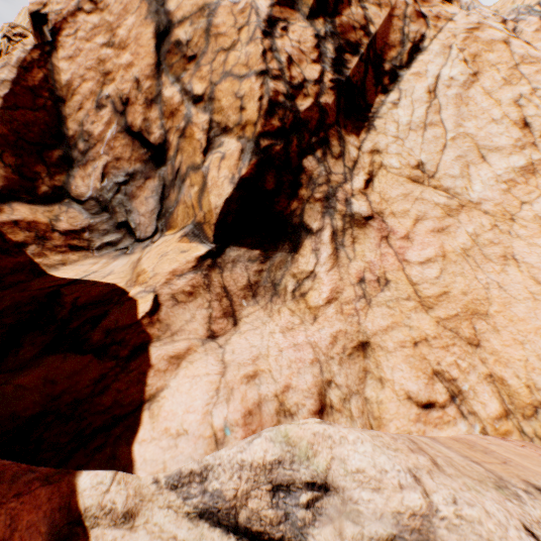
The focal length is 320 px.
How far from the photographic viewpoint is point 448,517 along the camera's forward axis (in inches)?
151

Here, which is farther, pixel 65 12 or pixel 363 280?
pixel 65 12

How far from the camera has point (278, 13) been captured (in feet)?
38.1

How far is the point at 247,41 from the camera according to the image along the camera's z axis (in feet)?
36.9

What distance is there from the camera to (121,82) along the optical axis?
13.5 metres

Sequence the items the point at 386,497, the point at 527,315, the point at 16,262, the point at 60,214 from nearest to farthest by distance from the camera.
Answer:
the point at 386,497, the point at 527,315, the point at 16,262, the point at 60,214

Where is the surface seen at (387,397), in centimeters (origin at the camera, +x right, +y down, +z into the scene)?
(302, 328, 807)

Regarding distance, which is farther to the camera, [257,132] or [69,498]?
[257,132]

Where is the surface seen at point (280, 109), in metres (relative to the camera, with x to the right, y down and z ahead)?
(0.34, -5.17, 10.66)

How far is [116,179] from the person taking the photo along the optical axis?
1354 centimetres

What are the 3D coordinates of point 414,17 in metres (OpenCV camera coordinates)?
(5.99, -10.44, 13.56)

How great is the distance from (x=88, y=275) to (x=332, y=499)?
1007 centimetres

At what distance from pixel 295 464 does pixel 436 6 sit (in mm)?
18676

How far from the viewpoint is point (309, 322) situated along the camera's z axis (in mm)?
9520

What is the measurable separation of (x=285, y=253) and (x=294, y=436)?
7.26 meters

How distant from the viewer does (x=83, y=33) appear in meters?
14.3

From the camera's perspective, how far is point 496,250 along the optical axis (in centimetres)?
1021

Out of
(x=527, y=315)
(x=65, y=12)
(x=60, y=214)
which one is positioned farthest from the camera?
(x=65, y=12)

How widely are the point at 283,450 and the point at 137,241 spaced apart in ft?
34.4

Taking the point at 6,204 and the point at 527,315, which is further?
the point at 6,204

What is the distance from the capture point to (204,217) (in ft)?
35.8

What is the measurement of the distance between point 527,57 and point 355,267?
12.0 meters

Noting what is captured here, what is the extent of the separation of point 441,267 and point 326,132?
5935mm
